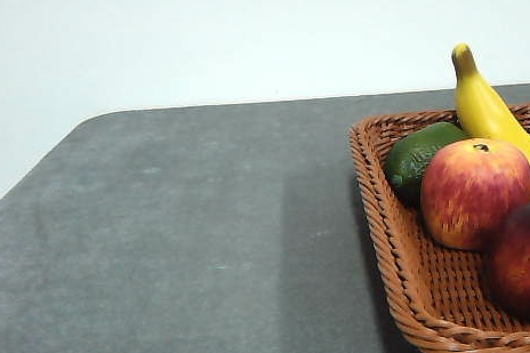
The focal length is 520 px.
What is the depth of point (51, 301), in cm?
34.9
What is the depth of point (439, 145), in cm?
38.3
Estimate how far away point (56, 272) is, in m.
0.377
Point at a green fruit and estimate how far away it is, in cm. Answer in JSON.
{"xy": [410, 154], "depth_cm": 38.6}
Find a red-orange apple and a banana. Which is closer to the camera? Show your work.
Red-orange apple: at (476, 179), depth ≈ 31.6 cm
Banana: at (484, 114), depth ≈ 39.4 cm
Comparison: 31.6 < 39.4
Closer to the camera: red-orange apple
